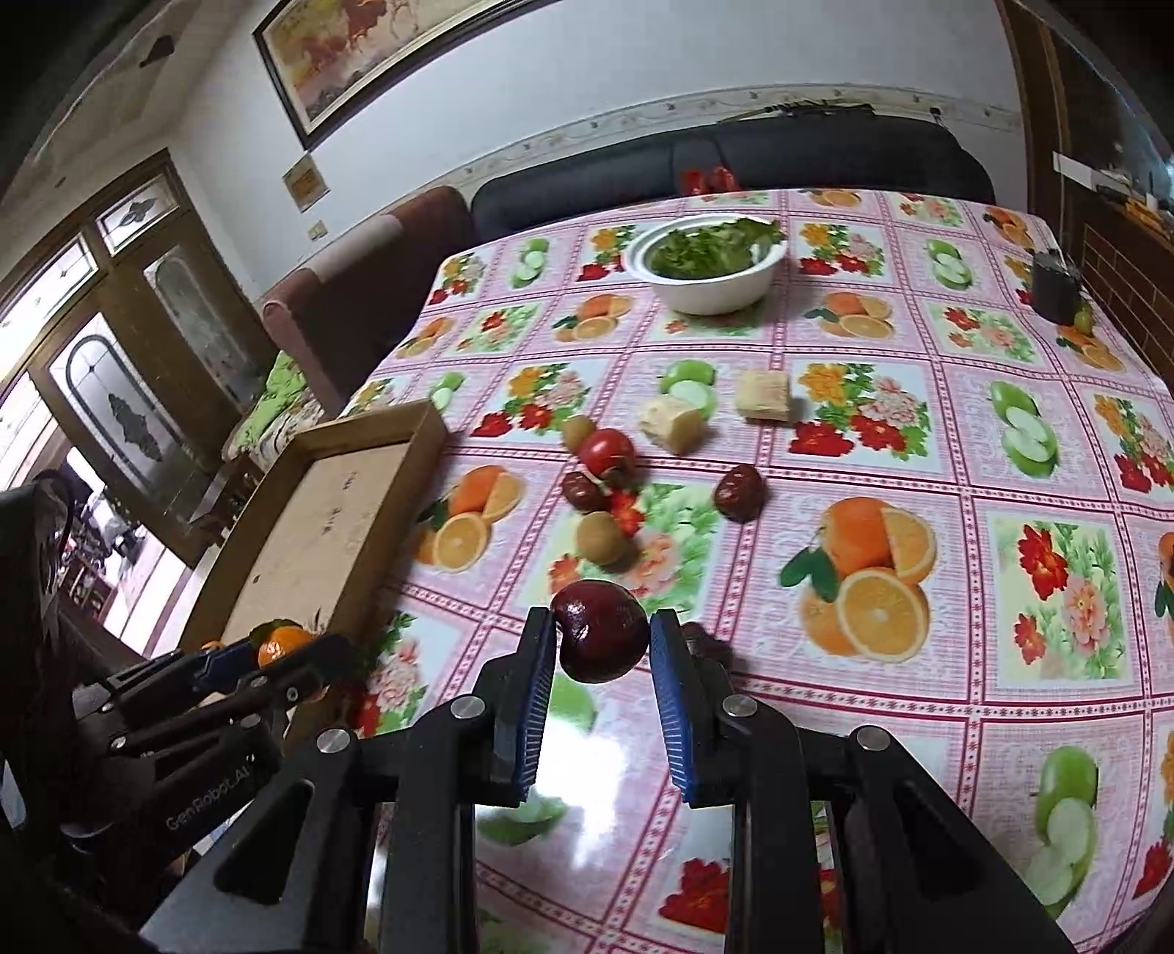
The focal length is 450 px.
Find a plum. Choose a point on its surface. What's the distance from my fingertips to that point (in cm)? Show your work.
Where the fingertips would meet: at (603, 630), depth ≈ 12.9 cm
Plum: at (600, 641), depth ≈ 11.7 cm
Forward = object depth - fingertip depth = 11.7 - 12.9 = -1.2 cm
Right of the fingertips ≈ -0.1 cm
Down from the fingertips ≈ 0.0 cm
Distance = √(forward² + right² + down²) = √((-1.2)² + (-0.1)² + 0.0²) = 1.2 cm
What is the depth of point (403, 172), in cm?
150.6
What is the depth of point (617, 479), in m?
0.262
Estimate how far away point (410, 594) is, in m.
0.264
